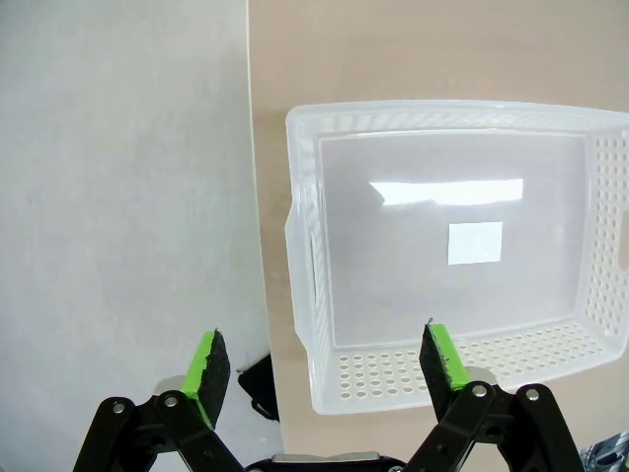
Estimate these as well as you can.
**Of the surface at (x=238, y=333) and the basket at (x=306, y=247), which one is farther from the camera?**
The surface at (x=238, y=333).

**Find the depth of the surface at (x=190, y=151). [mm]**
1163 mm.

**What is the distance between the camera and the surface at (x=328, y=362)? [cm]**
29.2 cm.

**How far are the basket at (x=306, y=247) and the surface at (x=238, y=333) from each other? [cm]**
117.3 cm.

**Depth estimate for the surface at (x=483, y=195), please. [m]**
0.277 m.

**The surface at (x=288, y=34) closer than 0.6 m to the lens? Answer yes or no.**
Yes.

